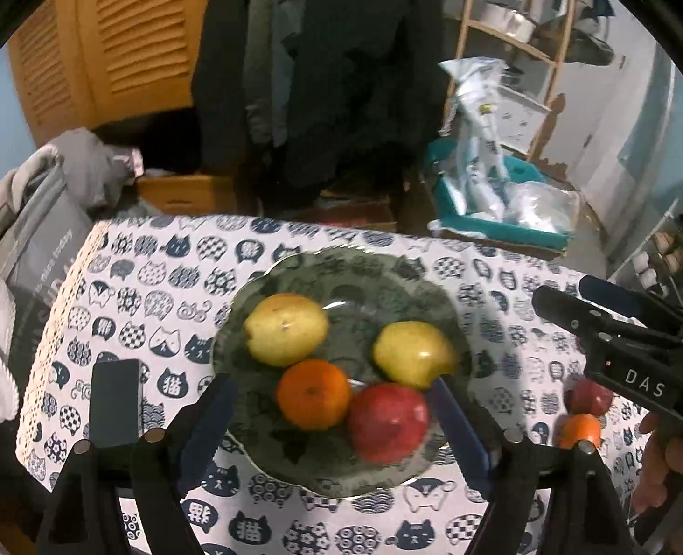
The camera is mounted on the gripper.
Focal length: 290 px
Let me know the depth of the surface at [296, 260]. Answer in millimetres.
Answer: 344 mm or so.
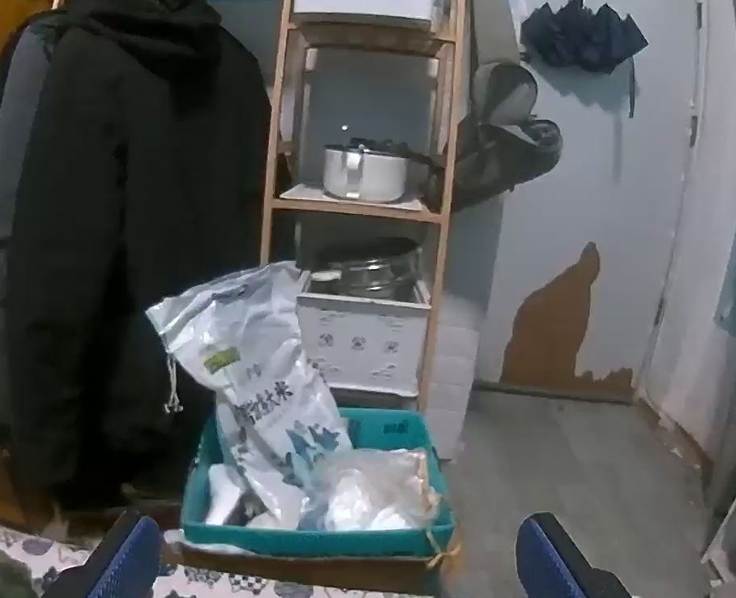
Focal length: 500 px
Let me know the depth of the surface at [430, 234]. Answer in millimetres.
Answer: 1084 mm or so.
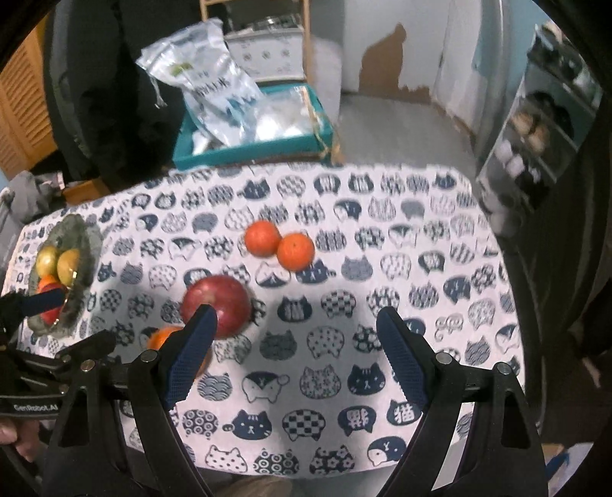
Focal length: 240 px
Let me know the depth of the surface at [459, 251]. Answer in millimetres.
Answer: 270 mm or so.
